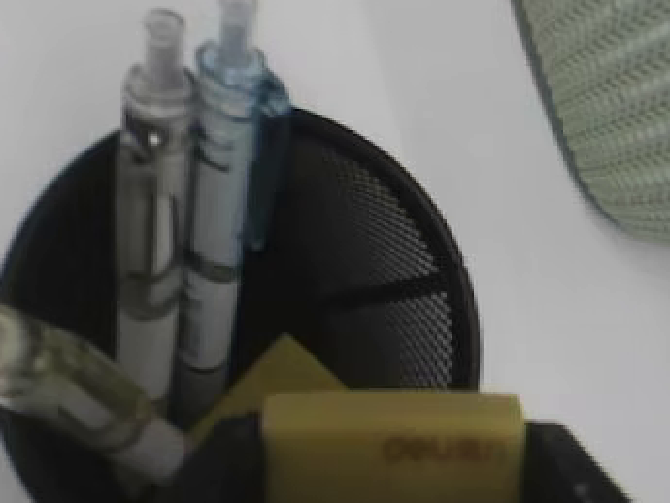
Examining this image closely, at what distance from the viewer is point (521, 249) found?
0.290 m

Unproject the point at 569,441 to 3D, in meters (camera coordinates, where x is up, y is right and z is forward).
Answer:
(-0.022, 0.027, 0.110)

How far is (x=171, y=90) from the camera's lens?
150 mm

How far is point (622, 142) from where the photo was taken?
26.0cm

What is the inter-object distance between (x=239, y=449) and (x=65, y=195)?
0.074 m

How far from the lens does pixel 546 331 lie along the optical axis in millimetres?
289

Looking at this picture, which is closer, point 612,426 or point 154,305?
point 154,305

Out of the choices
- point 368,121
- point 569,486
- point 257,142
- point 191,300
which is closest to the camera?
point 569,486

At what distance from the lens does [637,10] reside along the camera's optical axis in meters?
0.234

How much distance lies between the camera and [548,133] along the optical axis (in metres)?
0.298

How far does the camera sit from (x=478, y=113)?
0.291 m

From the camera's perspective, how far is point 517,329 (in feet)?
0.940

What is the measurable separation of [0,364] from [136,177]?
0.042 metres

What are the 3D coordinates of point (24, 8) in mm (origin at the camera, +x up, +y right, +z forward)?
(64, -81, 254)

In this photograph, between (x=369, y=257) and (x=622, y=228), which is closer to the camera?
(x=369, y=257)

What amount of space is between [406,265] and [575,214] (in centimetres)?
13.2

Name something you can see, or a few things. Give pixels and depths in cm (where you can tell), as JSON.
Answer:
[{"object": "holder", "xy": [241, 336]}, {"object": "basket", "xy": [663, 96], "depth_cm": 23.4}]

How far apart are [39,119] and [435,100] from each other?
4.49 inches
